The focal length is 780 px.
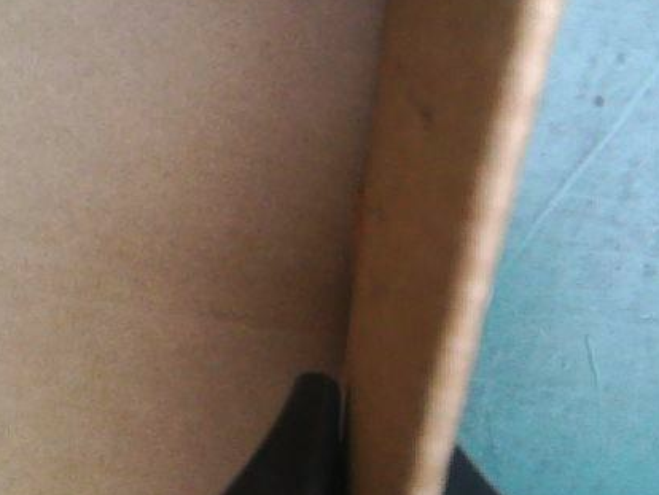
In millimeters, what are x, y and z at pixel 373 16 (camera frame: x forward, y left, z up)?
(150, -8, 44)

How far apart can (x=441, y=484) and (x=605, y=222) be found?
10.0cm

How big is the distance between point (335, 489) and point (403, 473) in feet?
0.060

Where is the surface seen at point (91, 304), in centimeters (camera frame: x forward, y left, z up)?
(16.2, 4.8, -1.2)

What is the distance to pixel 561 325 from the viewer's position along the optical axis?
16.6 cm

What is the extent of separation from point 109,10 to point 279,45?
33 millimetres

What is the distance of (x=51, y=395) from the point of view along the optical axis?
6.55 inches

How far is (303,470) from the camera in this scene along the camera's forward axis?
8.9 centimetres

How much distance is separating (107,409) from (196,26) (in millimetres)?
81

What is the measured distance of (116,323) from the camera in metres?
0.163

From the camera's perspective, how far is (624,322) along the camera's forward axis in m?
0.166

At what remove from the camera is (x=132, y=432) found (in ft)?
0.550

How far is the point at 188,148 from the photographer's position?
155 millimetres

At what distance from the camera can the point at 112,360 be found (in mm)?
164

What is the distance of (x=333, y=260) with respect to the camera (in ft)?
0.521

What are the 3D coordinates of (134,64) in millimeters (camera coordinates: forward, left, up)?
(152, 38, 35)

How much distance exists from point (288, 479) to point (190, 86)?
8.9 cm
